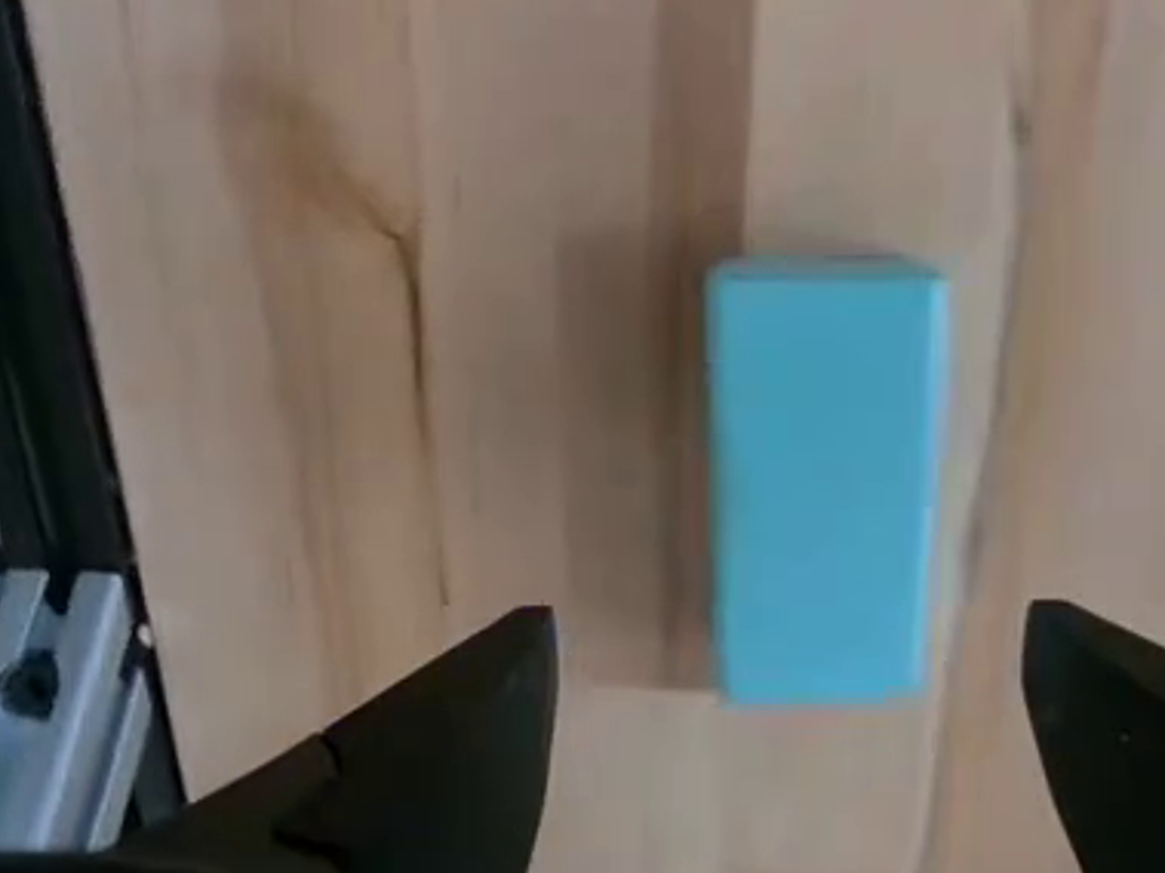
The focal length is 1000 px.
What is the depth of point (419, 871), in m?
0.069
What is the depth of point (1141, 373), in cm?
14.3
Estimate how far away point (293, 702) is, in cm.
17.2
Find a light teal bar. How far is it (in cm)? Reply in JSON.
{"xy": [828, 477], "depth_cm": 13.4}
